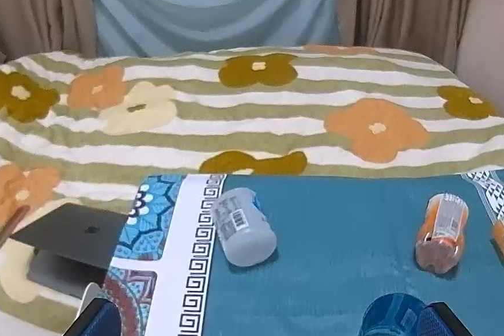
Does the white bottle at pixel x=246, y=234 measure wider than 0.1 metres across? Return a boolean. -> false
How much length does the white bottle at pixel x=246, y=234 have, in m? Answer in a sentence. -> The longest side of the white bottle at pixel x=246, y=234 is approximately 0.089 metres.
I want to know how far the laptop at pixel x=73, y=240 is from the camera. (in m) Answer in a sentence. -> The picture puts the laptop at pixel x=73, y=240 at a depth of 0.585 metres.
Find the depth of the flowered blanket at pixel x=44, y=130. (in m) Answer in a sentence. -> The depth of the flowered blanket at pixel x=44, y=130 is 0.934 metres.
